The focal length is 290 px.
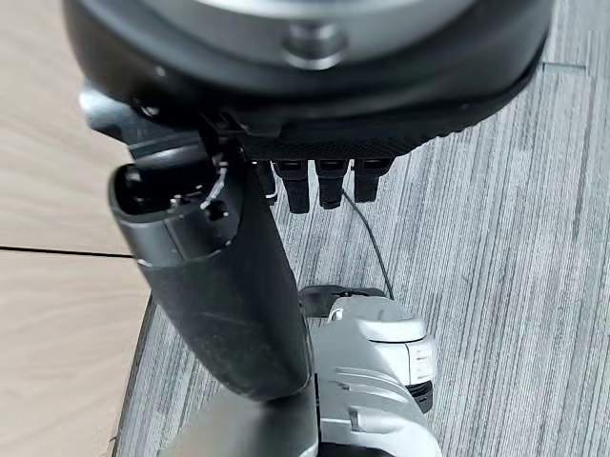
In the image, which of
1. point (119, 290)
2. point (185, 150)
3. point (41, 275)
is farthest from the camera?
point (119, 290)

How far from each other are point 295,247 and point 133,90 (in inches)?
20.91

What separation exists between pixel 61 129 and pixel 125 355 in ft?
1.378

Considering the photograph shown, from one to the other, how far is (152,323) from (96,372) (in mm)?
125

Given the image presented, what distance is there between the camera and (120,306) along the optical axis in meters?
0.529

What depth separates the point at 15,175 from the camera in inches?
13.28

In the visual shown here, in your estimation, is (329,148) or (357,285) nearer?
(329,148)

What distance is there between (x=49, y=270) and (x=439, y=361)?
637 millimetres

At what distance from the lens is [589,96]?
52.7cm

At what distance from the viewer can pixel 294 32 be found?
0.044 meters

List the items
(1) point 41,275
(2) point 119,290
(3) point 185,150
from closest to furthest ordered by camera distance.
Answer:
(3) point 185,150 → (1) point 41,275 → (2) point 119,290

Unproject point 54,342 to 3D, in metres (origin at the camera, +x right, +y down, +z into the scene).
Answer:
(-0.362, 0.151, 0.414)

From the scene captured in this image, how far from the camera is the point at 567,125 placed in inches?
20.91

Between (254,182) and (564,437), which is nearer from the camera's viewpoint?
(254,182)

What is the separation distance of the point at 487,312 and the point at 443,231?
0.539 feet

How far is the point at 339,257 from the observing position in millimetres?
567

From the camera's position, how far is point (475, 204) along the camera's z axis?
54.6 cm

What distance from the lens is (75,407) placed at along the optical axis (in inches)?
18.49

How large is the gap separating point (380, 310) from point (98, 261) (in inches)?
17.68

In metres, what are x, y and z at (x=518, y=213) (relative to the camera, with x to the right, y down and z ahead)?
(0.395, -0.046, 0.534)

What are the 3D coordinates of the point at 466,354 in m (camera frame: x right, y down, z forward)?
(0.292, 0.211, 0.523)

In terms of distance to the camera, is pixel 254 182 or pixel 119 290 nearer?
pixel 254 182

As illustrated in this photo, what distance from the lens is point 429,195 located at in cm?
55.9
